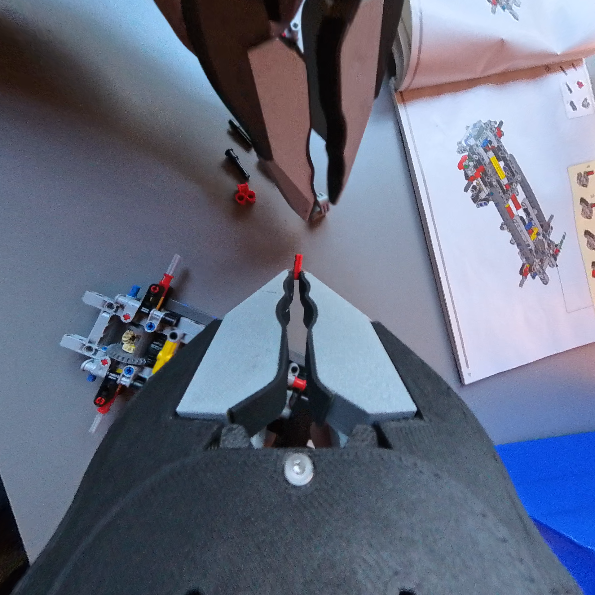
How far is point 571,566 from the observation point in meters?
0.13

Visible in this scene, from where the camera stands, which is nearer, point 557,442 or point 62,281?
point 62,281

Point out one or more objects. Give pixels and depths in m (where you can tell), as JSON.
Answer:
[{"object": "black pin", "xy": [236, 162], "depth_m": 0.194}, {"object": "small red pin", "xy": [298, 262], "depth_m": 0.149}, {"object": "grey connector", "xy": [322, 197]}, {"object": "open instruction booklet", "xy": [499, 193], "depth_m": 0.223}, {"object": "grey table", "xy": [96, 193], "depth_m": 0.186}, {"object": "blue bin", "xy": [553, 482], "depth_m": 0.173}]

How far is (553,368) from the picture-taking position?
0.772ft

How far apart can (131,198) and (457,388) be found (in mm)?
313

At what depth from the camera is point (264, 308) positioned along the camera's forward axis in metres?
0.10

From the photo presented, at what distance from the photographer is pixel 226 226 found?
19.8cm

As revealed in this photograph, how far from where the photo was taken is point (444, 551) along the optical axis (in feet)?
0.13

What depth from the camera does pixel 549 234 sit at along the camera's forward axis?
229 mm

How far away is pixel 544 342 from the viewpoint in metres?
0.23

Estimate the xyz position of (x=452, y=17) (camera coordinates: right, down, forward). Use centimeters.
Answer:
(11.3, -20.4, 18.2)

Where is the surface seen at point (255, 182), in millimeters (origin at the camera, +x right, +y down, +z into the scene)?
(-34, -93, 201)

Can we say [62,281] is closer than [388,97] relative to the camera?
Yes

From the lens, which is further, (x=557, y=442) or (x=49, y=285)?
(x=557, y=442)

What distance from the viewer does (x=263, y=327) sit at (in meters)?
0.09

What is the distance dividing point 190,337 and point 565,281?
1.089 feet

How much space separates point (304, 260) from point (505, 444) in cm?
24.6

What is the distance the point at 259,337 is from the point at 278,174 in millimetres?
91
